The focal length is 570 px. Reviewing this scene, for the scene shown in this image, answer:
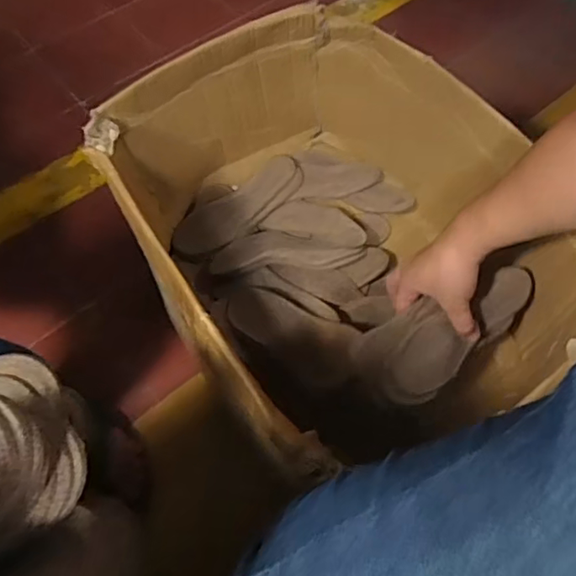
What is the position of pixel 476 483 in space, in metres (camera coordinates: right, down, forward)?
(0.091, 0.094, 0.281)

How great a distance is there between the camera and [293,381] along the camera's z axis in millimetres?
796

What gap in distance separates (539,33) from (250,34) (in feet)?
2.383

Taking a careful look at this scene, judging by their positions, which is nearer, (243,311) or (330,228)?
(243,311)

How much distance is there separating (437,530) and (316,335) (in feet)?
1.697

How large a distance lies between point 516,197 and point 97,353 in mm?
634

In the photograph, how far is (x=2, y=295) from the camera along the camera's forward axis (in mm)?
904

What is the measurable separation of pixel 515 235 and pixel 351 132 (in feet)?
1.505

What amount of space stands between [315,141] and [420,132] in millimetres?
254

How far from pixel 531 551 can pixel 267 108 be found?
782 mm

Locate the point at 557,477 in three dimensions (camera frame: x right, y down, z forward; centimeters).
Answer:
(12.8, 8.9, 27.6)

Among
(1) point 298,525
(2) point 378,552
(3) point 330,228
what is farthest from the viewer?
(3) point 330,228

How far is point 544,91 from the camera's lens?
116.5cm

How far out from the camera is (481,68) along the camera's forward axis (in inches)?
47.95

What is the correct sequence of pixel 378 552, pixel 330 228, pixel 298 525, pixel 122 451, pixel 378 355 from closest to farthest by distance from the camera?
1. pixel 378 552
2. pixel 298 525
3. pixel 378 355
4. pixel 122 451
5. pixel 330 228

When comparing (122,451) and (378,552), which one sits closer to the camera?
(378,552)

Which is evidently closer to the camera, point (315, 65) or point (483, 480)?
point (483, 480)

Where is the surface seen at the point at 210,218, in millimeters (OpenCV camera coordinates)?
(-127, -117, 937)

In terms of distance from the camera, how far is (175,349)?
891 mm

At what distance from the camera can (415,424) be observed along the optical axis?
0.819 metres

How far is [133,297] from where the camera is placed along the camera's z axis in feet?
2.981

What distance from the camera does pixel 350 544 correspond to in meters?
0.269

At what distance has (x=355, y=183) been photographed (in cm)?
99.1
